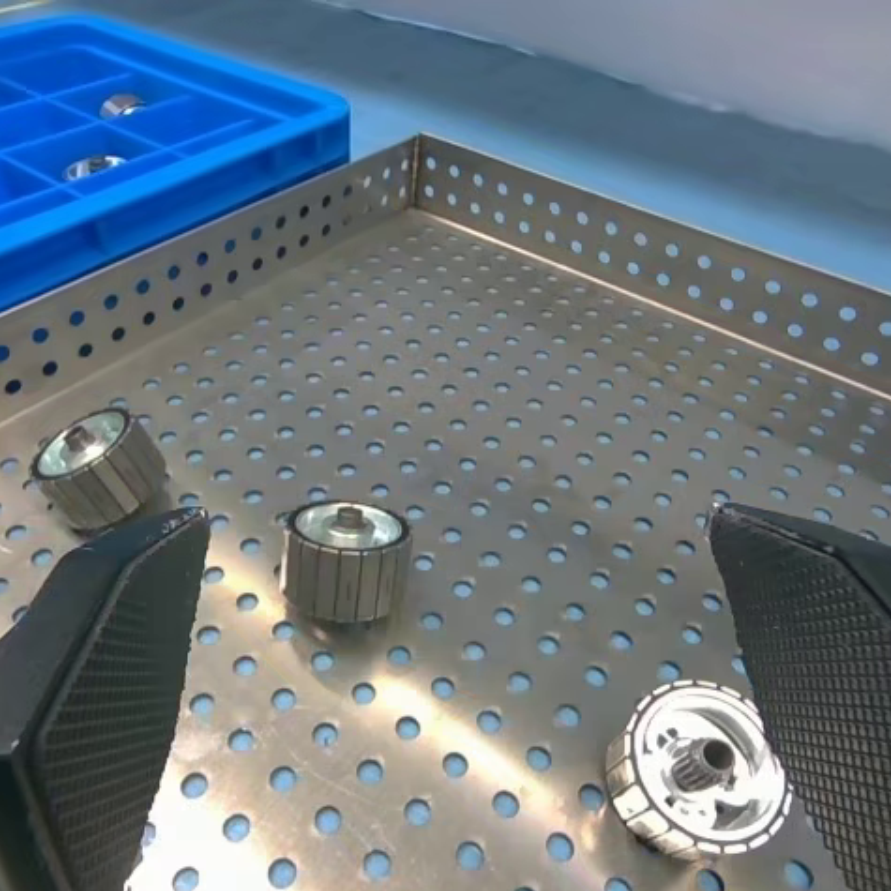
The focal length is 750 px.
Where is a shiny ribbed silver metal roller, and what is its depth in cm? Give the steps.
Location: (100, 468)
Edges: (53, 501), (148, 438)
Apparent size = √((148 - 53)² + (501 - 438)²) = 114 px
Physical size ≈ 3.6 cm
Depth = focal length · physical size / apparent size = 750 · 3.6 / 114 = 23.7 cm
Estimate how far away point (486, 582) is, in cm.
24.3
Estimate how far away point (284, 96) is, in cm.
39.6
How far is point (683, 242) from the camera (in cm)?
34.6
